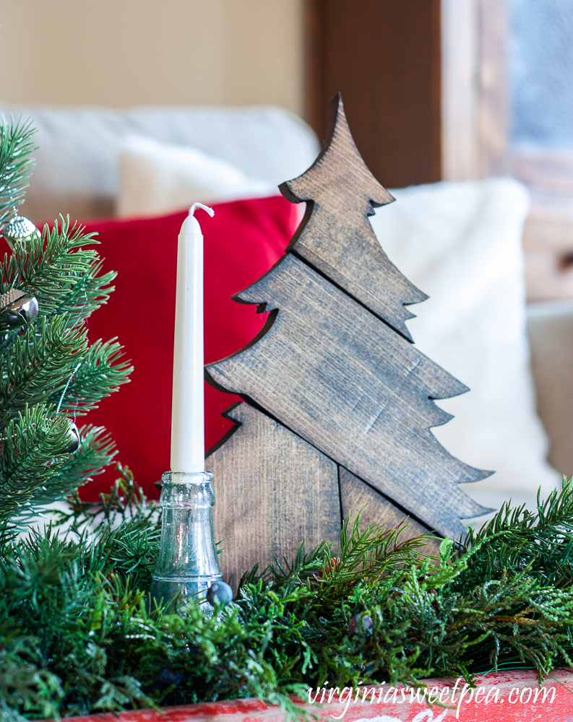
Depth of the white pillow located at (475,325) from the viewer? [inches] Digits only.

49.9

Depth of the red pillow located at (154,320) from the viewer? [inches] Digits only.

39.1

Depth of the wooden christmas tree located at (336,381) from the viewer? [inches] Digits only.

29.2

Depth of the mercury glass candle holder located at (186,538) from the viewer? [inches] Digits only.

25.0

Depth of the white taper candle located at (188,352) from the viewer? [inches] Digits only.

25.3

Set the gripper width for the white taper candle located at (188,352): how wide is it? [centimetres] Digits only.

1.9

